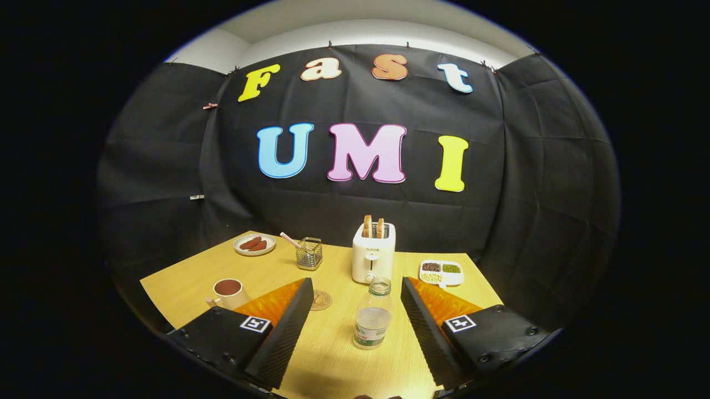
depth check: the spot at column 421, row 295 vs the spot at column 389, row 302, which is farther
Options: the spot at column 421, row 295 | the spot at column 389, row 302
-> the spot at column 389, row 302
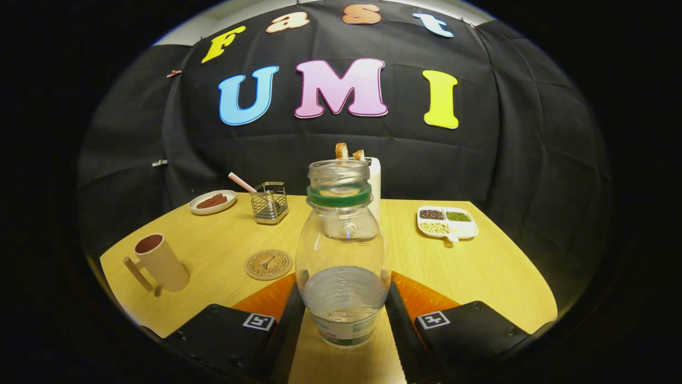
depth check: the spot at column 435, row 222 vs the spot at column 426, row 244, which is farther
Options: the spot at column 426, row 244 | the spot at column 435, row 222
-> the spot at column 435, row 222
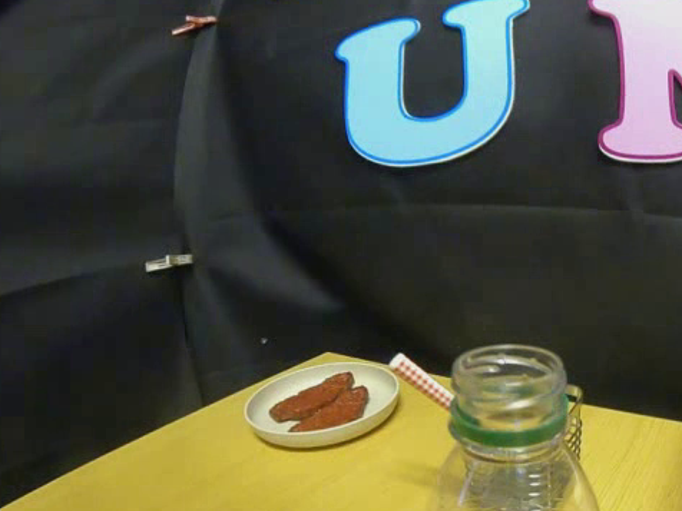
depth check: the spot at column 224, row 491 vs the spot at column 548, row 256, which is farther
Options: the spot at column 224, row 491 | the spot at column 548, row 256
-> the spot at column 548, row 256
